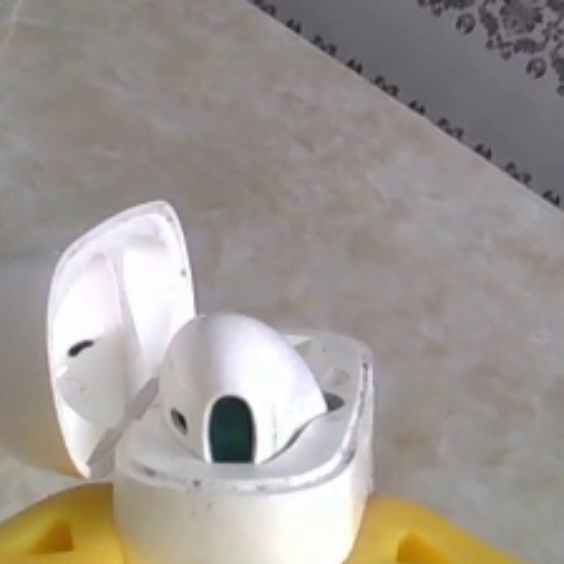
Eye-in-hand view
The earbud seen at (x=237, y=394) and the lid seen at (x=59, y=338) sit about 1.5 cm from each other.
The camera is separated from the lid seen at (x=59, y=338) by 7.8 cm.
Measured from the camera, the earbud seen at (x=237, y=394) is 7.8 cm away.
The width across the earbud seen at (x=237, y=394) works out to 1.2 cm.
